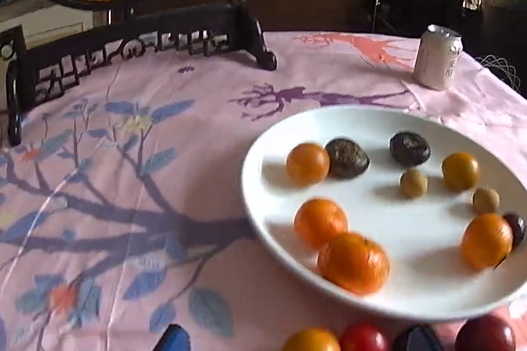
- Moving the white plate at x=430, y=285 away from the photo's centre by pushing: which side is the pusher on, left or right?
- Left.
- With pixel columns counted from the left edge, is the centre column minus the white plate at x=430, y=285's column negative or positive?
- Negative.
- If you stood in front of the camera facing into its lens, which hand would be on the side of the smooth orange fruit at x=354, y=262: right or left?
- Left.
